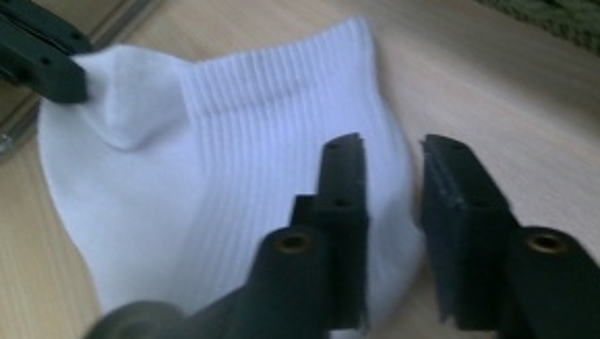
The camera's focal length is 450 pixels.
Input: Distance of the point at (512, 315) from the lens? Roughly is fine. Write numbers in words.
Output: six centimetres
Input: In terms of distance to the camera, which is greater: the point at (185, 218) or the point at (143, 149)?
Output: the point at (143, 149)
Input: Of the point at (226, 156) and the point at (338, 189), which is a longer way from the camera?
Output: the point at (226, 156)
Input: What is the distance between the camera and the point at (147, 271)? Roughly is fine. Write numbers in words.
Output: fourteen centimetres
Input: Work out how far the point at (232, 106) is from the camera's viewpoint. Roughly is fine. Write numbers in words.
Output: sixteen centimetres
Input: Could you work out the distance between the point at (226, 156) and the point at (338, 189)? Roughly is fine. Write numbers in words.
Output: eight centimetres
Input: The point at (147, 271) and the point at (232, 106): distance? Roughly is fine. Write numbers in words.
Output: six centimetres
